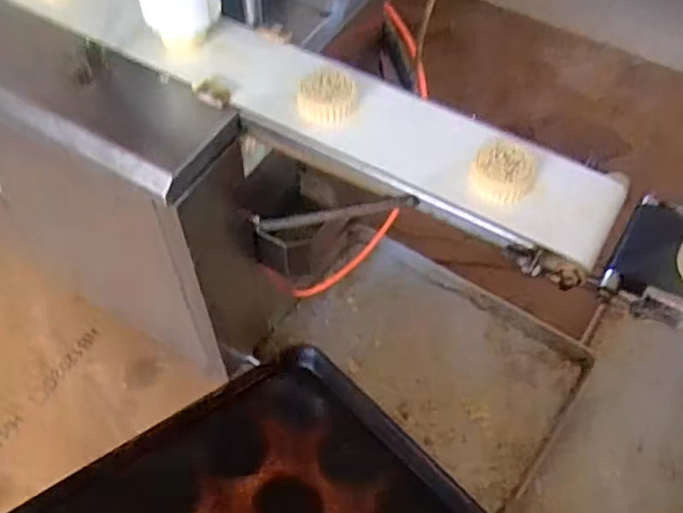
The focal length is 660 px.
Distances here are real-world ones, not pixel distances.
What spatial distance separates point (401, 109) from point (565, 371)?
69.5cm

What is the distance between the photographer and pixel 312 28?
0.927 metres

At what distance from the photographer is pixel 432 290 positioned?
146.3 cm

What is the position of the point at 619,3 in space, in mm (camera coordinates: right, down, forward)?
(1031, -937, 2459)

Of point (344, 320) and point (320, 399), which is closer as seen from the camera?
point (320, 399)

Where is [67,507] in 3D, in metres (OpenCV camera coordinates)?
(-0.266, 0.244, 0.645)

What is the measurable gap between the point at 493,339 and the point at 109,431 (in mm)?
793

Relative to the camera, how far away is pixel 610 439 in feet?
4.123

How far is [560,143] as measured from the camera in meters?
1.774

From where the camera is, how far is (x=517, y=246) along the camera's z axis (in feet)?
2.415

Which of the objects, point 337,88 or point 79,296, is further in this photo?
point 79,296

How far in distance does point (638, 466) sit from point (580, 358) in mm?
223

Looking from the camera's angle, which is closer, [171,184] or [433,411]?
[171,184]

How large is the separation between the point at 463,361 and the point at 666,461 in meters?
0.417

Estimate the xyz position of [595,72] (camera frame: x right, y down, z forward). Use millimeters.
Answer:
(722, -520, 1882)

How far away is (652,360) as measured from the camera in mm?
1366

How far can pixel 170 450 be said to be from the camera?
2.375ft

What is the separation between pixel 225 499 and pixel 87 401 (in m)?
0.731

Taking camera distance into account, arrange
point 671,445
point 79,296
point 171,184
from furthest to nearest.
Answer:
point 79,296 → point 671,445 → point 171,184

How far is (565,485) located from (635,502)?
130 millimetres

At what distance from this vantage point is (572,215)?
0.742m

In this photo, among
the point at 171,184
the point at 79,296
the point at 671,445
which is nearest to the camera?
the point at 171,184

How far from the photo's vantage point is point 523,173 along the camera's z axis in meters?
0.749
